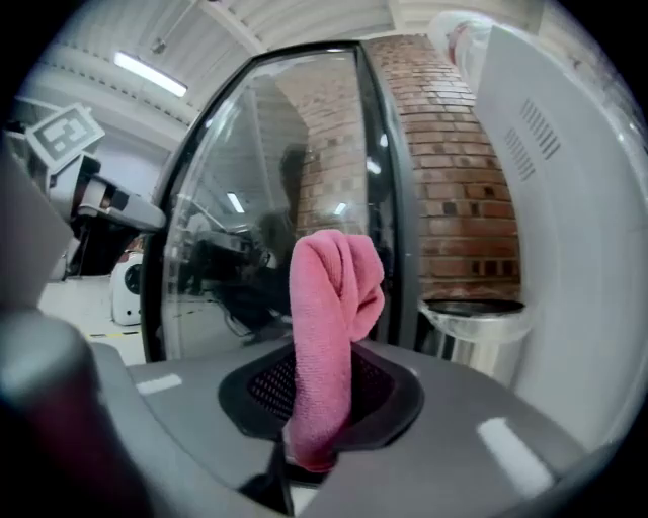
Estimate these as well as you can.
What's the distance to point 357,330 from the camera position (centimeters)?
Maybe 9.8 centimeters.
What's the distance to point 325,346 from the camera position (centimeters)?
Maybe 8.1 centimeters.
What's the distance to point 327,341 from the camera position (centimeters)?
Maybe 8.2 centimeters.
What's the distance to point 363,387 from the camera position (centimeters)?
Maybe 7.8 centimeters.
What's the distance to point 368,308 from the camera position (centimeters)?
Maybe 10.6 centimeters.
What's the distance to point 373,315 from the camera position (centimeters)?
Maybe 10.5 centimeters.
